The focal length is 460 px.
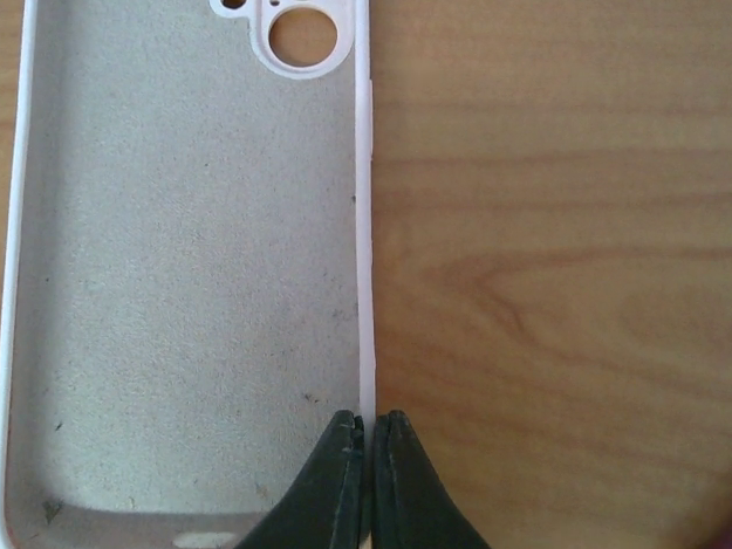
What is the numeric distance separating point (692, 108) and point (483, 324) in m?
0.07

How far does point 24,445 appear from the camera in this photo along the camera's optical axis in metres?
0.10

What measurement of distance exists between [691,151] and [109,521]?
151mm

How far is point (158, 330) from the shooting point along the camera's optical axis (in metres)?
0.10

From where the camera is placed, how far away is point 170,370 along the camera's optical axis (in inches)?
3.94

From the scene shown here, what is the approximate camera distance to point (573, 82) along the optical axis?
10.4 cm

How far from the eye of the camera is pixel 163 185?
0.342 ft

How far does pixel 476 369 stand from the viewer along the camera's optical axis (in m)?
0.10

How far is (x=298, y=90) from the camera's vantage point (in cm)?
10.4

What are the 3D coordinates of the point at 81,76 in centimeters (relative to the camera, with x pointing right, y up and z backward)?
(-6.7, 4.7, -10.6)

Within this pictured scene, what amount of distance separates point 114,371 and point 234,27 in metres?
0.08

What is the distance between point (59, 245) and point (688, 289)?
0.14 m

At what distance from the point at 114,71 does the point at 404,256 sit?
0.266 ft

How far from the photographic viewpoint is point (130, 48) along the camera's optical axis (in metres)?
0.11

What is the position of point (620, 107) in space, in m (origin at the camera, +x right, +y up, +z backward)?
(0.057, 0.038, -0.102)

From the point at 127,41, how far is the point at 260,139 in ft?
0.14

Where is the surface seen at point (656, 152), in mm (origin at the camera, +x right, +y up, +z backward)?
(64, 27, -101)

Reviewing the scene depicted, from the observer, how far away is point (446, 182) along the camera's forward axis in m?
0.10
